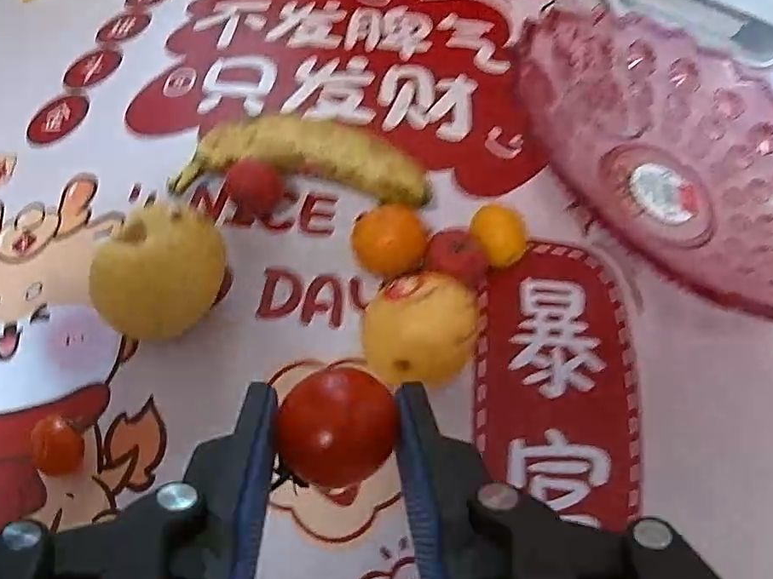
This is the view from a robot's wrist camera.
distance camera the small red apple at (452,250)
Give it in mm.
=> 264 millimetres
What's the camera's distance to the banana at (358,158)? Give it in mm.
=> 298 millimetres
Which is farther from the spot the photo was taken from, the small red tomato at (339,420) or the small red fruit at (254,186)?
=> The small red fruit
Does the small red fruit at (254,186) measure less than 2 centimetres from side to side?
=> No
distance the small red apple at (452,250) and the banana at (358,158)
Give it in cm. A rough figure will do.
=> 8 centimetres
